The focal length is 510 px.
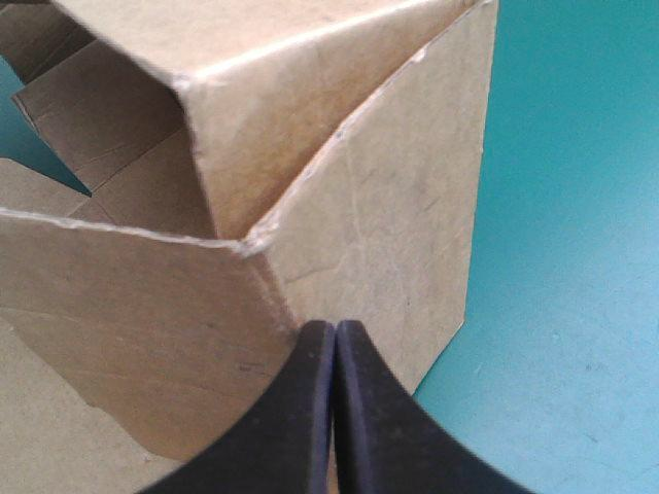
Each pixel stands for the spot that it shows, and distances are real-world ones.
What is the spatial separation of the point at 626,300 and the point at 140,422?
0.794 ft

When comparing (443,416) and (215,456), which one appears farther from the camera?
(443,416)

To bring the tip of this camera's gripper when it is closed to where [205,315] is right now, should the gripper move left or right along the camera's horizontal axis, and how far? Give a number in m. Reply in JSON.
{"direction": "left", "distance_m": 0.032}

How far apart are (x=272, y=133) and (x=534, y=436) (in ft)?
0.66

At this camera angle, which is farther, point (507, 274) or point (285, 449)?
point (507, 274)

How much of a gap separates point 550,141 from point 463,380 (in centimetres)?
16.7

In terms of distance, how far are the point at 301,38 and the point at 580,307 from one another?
22.1 cm

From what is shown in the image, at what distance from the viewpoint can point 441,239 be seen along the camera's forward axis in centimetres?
19.9

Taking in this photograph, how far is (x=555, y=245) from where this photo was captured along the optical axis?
11.34 inches

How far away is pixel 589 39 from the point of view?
371 millimetres

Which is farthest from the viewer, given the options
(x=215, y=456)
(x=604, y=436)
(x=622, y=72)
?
(x=622, y=72)

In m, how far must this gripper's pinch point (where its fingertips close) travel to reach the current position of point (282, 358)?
0.02

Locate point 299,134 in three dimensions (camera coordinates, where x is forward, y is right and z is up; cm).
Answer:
(12.5, -0.7, 2.2)

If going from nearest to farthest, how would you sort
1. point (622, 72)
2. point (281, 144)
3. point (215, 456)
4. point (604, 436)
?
point (215, 456) → point (281, 144) → point (604, 436) → point (622, 72)

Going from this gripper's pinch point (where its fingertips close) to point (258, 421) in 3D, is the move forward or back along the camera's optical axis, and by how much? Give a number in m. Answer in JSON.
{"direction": "back", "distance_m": 0.046}

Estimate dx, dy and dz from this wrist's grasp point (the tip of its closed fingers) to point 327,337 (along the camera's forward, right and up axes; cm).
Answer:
(-1.5, -0.1, 0.8)

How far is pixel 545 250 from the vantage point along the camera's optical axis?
0.945 feet

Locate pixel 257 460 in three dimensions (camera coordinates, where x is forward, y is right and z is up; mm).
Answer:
(66, -9, -31)

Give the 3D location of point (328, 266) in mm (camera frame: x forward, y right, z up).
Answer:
(130, 0, -11)

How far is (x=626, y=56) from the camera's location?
1.161 feet

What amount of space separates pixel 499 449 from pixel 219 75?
21.6cm

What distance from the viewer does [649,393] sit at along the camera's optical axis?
9.28 inches

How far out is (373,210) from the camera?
0.14 metres

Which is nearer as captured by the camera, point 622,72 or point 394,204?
point 394,204

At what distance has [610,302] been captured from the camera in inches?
10.38

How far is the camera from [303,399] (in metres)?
0.08

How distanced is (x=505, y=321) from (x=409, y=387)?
66 mm
